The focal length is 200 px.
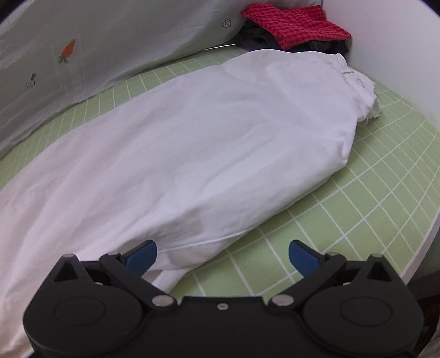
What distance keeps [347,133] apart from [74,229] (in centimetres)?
35.6

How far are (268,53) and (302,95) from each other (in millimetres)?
159

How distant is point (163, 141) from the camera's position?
9.86 inches

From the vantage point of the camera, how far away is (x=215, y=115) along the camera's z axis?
0.888 ft

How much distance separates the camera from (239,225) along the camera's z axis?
180mm

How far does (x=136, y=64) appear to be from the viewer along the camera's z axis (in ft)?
1.374

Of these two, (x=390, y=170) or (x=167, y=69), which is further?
(x=167, y=69)

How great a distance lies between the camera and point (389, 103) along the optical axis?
1.142 feet

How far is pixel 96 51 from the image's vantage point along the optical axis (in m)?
0.334

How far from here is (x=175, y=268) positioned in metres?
0.153

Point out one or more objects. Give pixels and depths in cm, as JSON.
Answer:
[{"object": "white garment", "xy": [192, 143], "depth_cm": 24.3}]

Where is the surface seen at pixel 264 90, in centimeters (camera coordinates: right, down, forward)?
(6.5, -16.1, 29.8)

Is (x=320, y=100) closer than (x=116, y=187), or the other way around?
(x=116, y=187)

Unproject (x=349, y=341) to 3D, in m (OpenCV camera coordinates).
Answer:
(0.031, 0.037, 0.033)

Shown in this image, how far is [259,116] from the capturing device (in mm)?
266

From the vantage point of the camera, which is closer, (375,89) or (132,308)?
(132,308)

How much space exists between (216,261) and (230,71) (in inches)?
12.84
